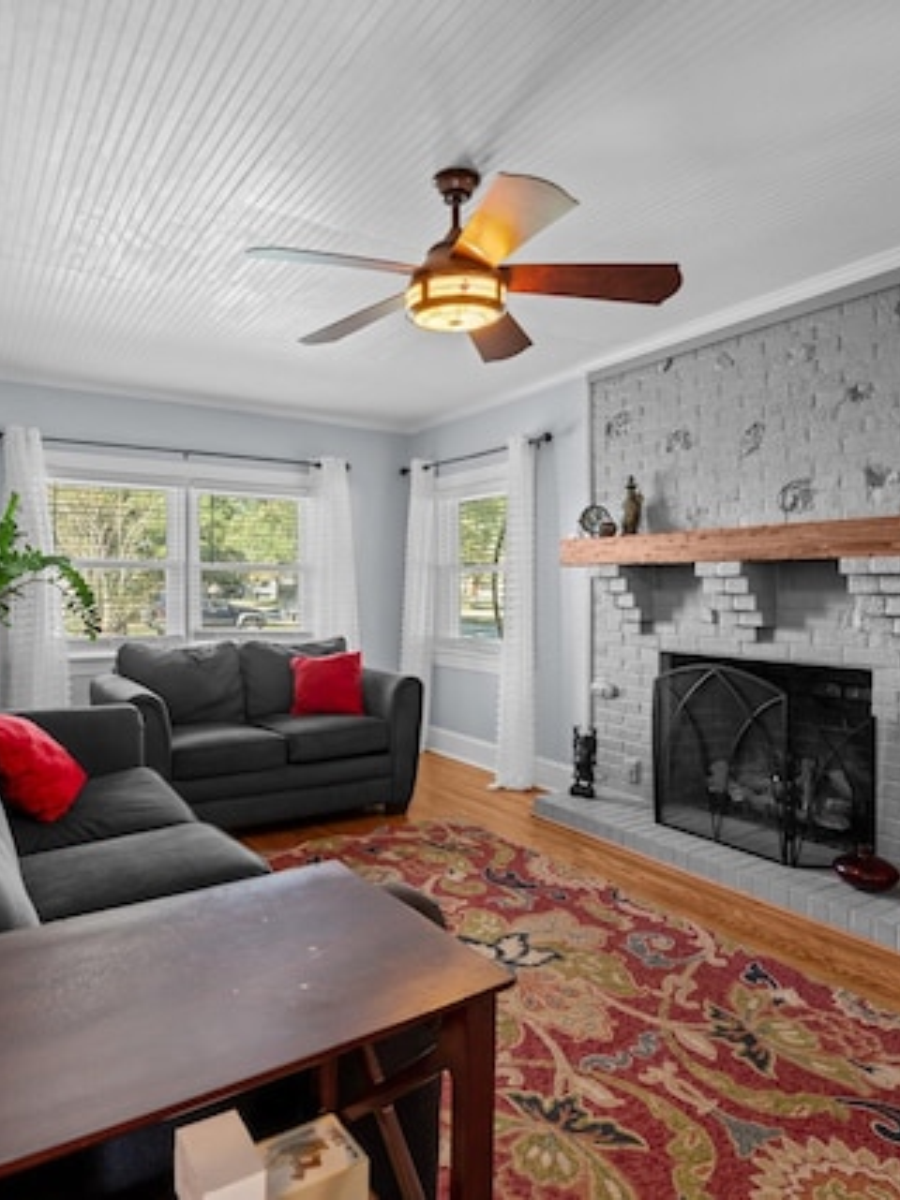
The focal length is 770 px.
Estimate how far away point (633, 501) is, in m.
4.05
